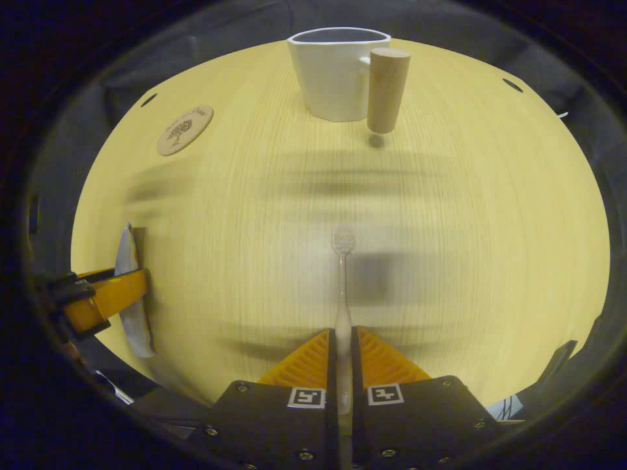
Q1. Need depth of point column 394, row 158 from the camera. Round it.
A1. Point column 394, row 158 sits about 16cm away.

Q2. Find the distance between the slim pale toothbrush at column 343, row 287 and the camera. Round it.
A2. 15cm, roughly.

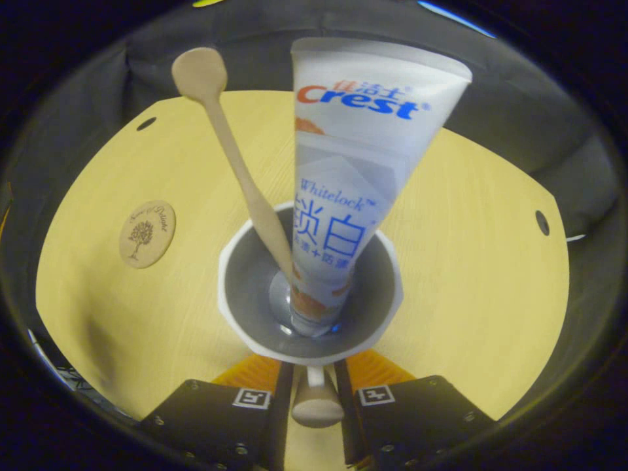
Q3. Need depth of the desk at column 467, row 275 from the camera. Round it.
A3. The desk at column 467, row 275 sits about 18cm away.

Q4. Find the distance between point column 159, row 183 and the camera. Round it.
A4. 23cm, roughly.

